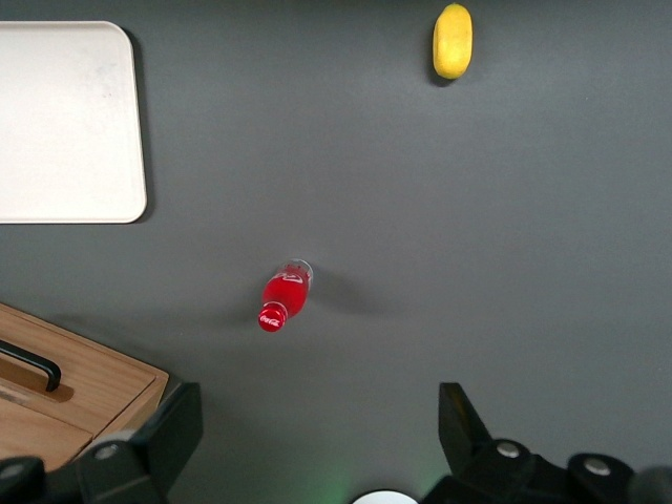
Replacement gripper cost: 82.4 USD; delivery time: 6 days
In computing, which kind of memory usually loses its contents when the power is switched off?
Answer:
RAM (volatile memory)
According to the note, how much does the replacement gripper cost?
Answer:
The replacement gripper costs 82.4 USD.
In three-dimensional space, how far apart are pixel (123, 455) and the yellow fruit at (452, 41) in inches? Roughly is fine. Reply in plain English.
Answer:
Close to 21 in.
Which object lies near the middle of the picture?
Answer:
A small red soda bottle
Depth of the red bottle at (285, 299) from the viewer in inches? Roughly is fine. Reply in plain English.
Answer:
I'd say 18 in.
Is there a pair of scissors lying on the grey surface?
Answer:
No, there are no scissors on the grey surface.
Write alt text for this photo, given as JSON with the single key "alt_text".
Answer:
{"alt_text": "A grey surface with a small red bottle, a yellow fruit-like object, a white tray and part of a wooden cabinet, with black gripper parts at the bottom edge."}
